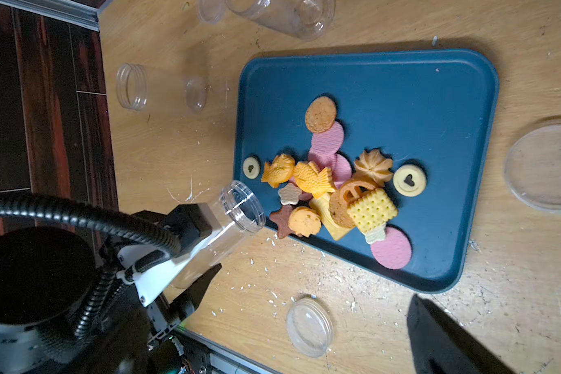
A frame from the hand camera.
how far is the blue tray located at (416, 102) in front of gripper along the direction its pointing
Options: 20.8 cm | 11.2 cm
20.8 cm
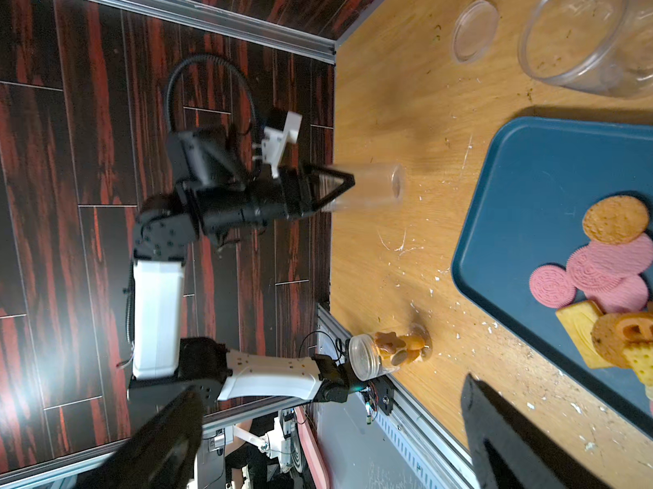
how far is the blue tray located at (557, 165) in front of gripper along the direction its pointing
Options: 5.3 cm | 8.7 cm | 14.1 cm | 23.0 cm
23.0 cm
